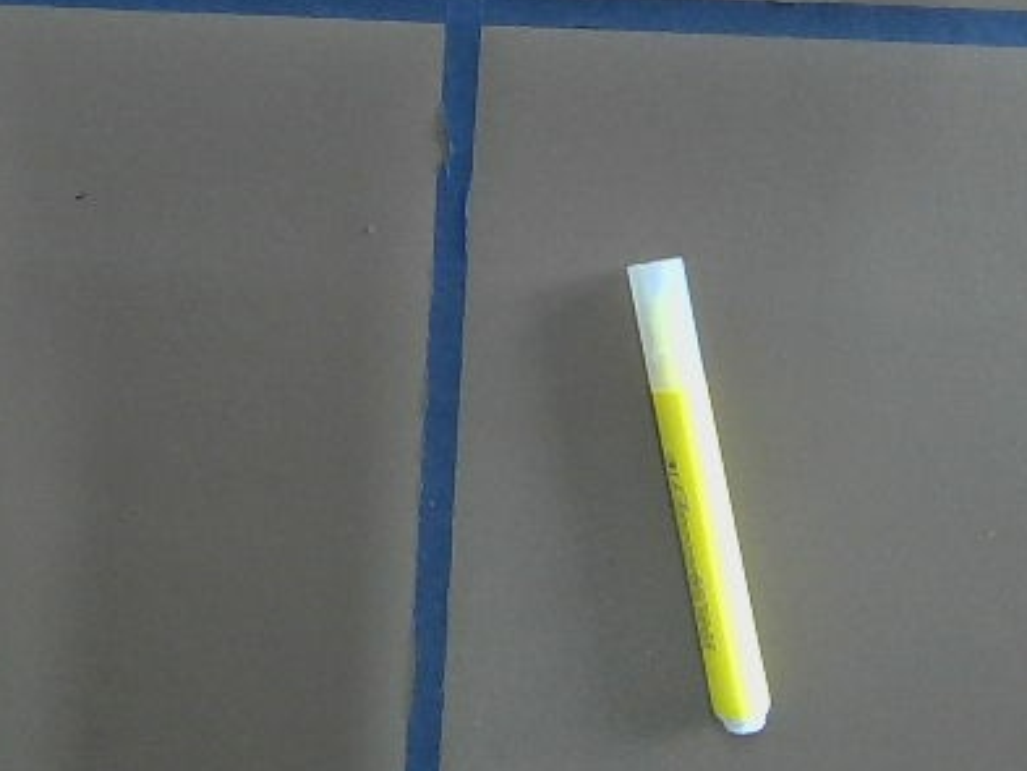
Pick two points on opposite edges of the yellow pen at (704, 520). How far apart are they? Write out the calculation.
Physical span: about 13.5 cm
Endpoints: (653, 261), (747, 733)
Apparent span = sqrt((747 - 653)^2 + (733 - 261)^2) = 481 px
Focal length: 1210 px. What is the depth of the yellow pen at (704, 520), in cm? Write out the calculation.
Distance from the camera = focal length * physical span / apparent span = 1210 * 13.5 / 481 = 34.0 cm
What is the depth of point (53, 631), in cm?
35.6
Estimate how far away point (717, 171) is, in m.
0.343
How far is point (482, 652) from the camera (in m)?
0.349
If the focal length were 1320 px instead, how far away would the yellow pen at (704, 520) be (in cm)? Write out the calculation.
Distance from the camera = focal length * physical span / apparent span = 1320 * 13.5 / 481 = 37.0 cm
